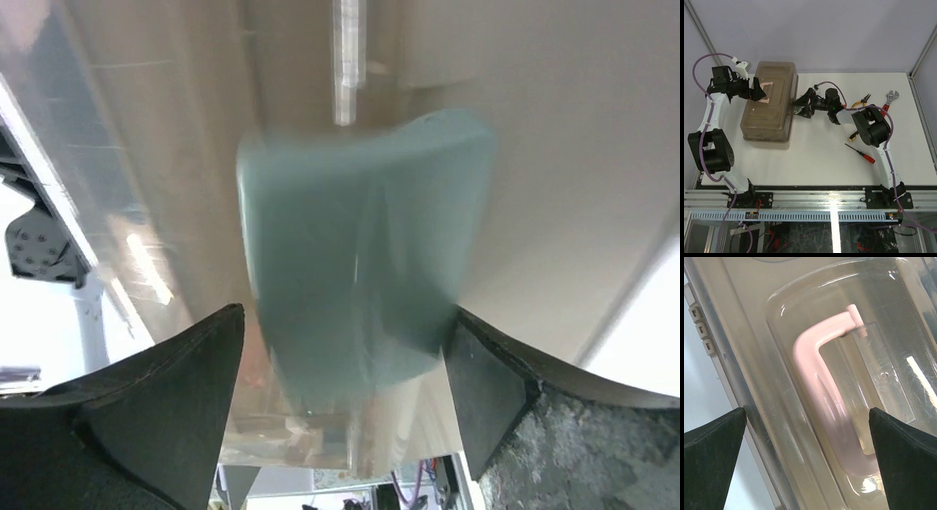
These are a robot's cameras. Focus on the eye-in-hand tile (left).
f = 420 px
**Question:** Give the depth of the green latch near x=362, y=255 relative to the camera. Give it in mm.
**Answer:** Estimated at 110 millimetres.

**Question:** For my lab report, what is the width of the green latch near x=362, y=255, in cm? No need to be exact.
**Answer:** The green latch near x=362, y=255: about 6 centimetres.

